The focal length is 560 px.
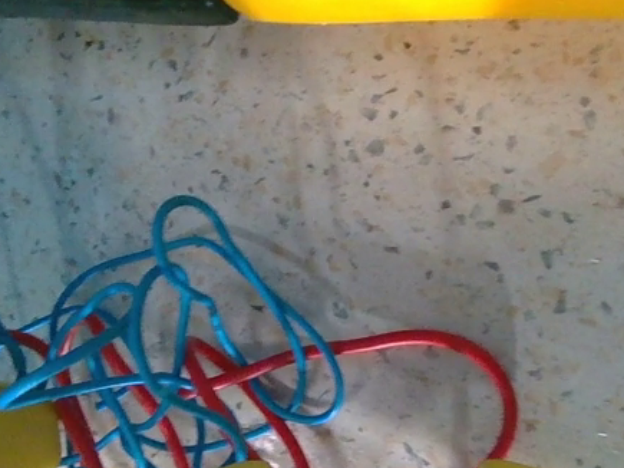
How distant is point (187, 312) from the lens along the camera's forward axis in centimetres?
13.3

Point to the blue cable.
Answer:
[178, 319]

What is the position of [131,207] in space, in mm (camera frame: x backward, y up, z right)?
(-143, 6, -44)

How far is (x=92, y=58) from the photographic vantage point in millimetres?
147

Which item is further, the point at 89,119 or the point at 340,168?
the point at 89,119

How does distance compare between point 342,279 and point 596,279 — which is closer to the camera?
point 596,279

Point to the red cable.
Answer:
(478,362)

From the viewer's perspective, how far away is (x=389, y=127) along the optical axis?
4.55 inches

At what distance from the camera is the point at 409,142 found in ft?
0.374

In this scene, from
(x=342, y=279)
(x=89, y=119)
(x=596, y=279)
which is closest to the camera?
(x=596, y=279)

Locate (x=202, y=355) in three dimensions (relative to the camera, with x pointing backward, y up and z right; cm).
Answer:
(-13.2, -2.8, -2.5)

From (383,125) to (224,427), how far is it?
7.1 cm

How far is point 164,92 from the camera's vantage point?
13.8cm

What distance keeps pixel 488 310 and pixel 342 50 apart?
6.1 cm

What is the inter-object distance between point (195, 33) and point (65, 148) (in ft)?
0.153

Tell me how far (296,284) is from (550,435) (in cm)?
6.1

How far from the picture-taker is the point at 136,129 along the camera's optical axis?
14.2 centimetres

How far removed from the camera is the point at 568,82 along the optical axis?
0.101 m

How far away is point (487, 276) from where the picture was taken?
0.107 metres
